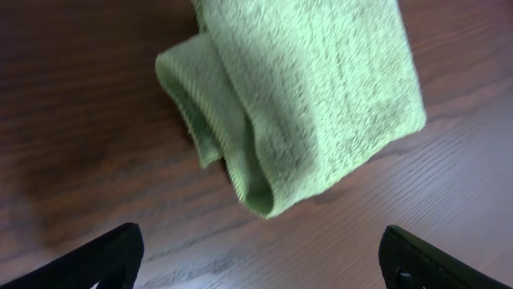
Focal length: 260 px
alignment move for the green cloth at (289, 83)? Answer: 0.6 inches to the right and 1.7 inches up.
how far is the green cloth at (289, 83) in front of gripper along the direction its pointing Answer: The green cloth at (289, 83): 2.2 inches.
